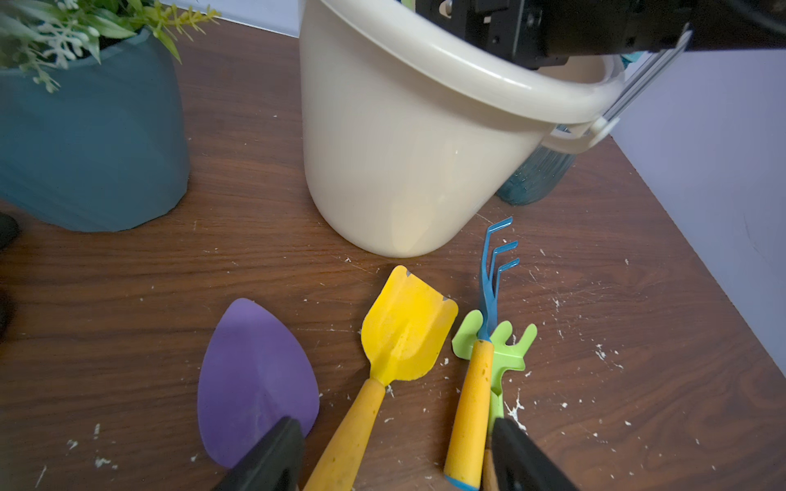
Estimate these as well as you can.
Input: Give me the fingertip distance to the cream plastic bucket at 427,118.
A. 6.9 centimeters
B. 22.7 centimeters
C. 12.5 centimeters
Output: C
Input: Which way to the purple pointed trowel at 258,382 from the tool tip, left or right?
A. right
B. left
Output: B
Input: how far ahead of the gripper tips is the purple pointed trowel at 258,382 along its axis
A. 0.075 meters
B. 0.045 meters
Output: A
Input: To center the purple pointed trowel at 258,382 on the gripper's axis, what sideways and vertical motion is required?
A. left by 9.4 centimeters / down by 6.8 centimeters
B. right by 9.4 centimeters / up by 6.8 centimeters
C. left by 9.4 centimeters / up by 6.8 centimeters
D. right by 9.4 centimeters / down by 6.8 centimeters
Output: A
